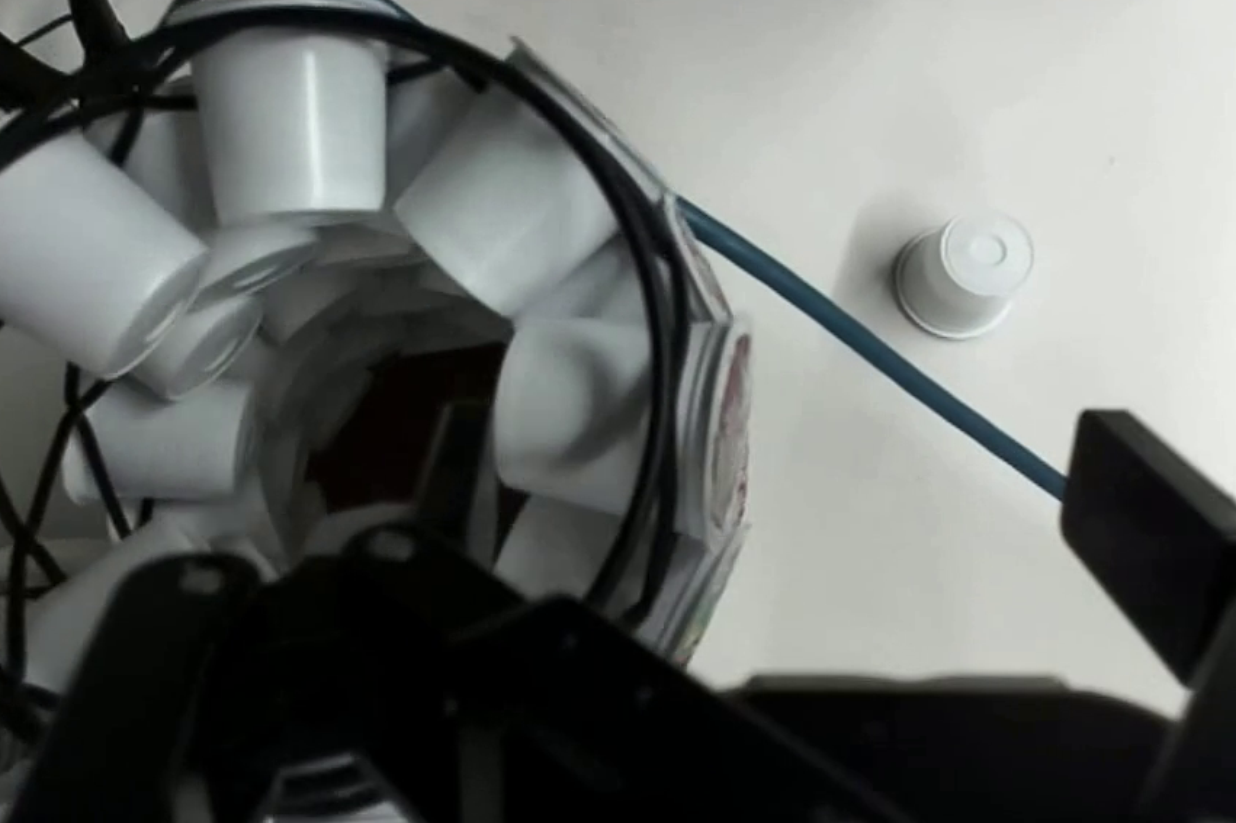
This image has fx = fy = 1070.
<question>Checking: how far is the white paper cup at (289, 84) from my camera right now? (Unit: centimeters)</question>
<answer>approx. 21.6 cm</answer>
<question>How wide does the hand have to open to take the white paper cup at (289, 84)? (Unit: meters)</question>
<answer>approx. 0.037 m</answer>
